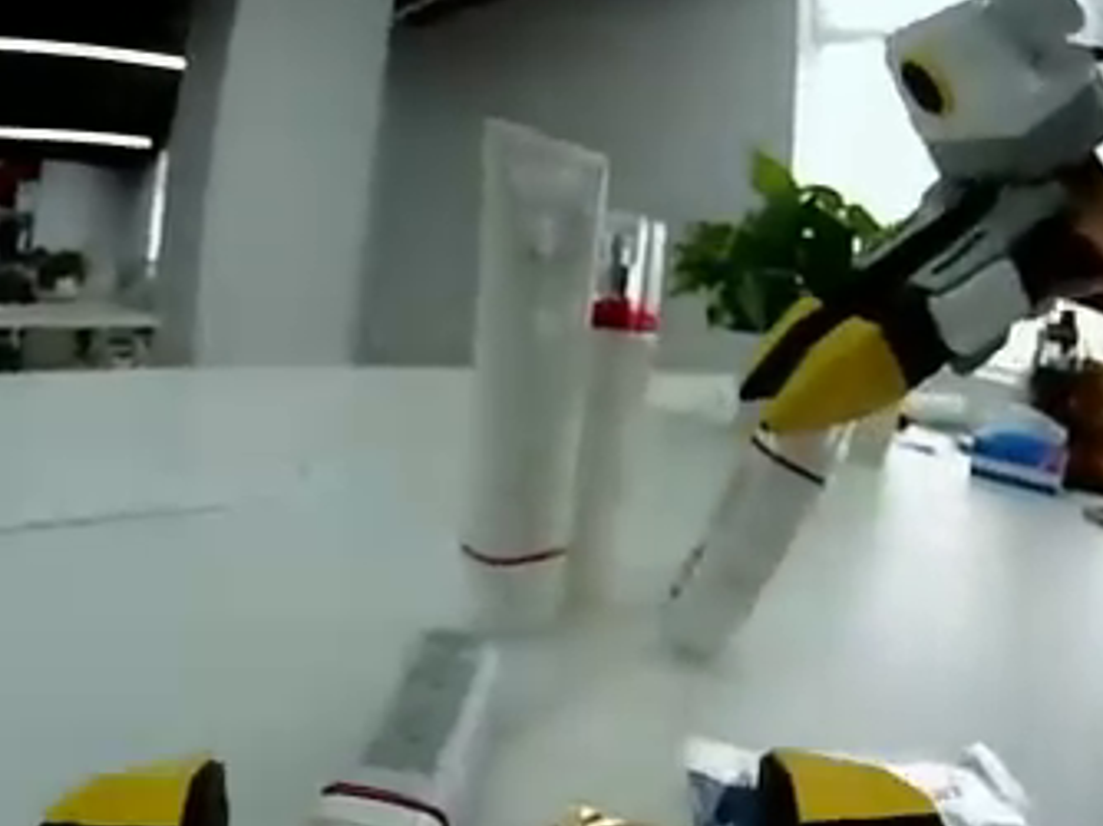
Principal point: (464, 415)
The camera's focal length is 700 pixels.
Express the location of the tall white tube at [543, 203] relative to the camera as a 3D vector in inches, with the axes being x right, y up, z backward.
(0.9, 3.2, -9.0)

xyz of the green packet relative to the camera, in inches, axes x right, y up, z backward.
(5.9, -4.3, -5.7)

